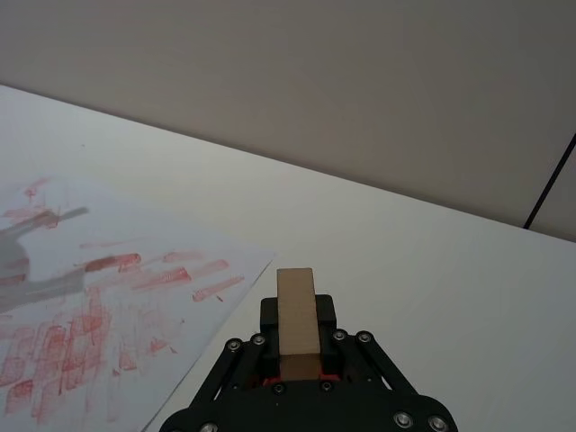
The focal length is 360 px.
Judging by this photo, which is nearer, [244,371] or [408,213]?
[244,371]

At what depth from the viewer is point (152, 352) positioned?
0.743ft

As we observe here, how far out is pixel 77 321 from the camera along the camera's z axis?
0.791 feet

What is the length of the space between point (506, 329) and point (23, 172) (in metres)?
0.48

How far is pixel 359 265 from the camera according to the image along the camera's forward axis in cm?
30.0

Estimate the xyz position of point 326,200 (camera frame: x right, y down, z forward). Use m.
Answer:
(0.038, -0.017, 0.371)

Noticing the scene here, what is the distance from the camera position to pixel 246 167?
0.42m

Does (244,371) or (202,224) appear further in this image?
(202,224)

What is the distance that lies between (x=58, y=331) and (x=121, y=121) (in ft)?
1.13

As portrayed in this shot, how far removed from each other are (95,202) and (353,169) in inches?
10.89

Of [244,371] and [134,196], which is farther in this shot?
[134,196]

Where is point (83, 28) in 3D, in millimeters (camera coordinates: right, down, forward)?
(-276, -251, 467)

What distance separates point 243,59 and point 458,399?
380mm

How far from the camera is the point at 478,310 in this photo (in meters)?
0.27

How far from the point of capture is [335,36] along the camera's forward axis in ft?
1.16

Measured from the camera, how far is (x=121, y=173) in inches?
15.36

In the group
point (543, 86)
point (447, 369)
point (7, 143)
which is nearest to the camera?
point (447, 369)

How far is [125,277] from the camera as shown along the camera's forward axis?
274 millimetres

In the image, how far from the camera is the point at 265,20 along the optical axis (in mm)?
372

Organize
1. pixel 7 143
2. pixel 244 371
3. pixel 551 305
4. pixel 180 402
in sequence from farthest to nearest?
1. pixel 7 143
2. pixel 551 305
3. pixel 180 402
4. pixel 244 371

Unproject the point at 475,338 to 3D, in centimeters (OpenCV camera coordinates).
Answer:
(13.3, 8.8, 25.1)

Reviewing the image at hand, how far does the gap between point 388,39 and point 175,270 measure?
28.8 cm

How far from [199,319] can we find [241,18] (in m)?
0.32
